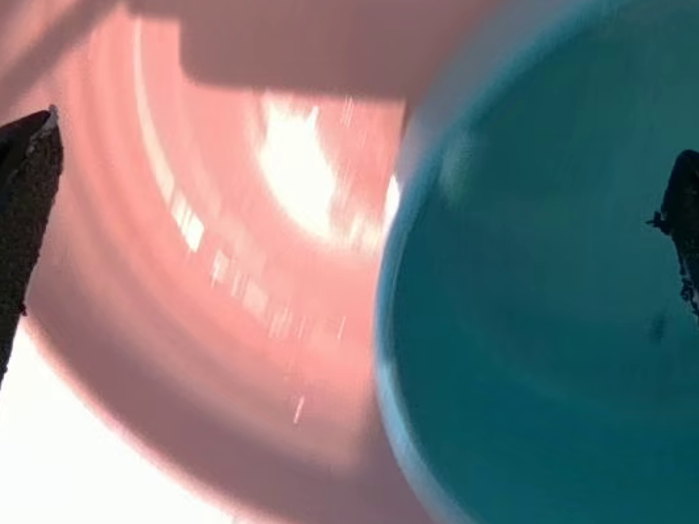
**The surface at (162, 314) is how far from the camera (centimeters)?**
I'd say 17.3 centimeters.

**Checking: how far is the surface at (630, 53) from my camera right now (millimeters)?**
Its depth is about 160 millimeters.

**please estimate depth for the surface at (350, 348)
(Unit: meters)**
I'd say 0.190 meters.

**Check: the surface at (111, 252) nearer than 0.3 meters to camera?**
Yes.

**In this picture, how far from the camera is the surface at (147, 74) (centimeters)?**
16.0 centimeters from the camera.

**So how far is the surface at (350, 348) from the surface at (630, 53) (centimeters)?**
That's roughly 8.2 centimeters.

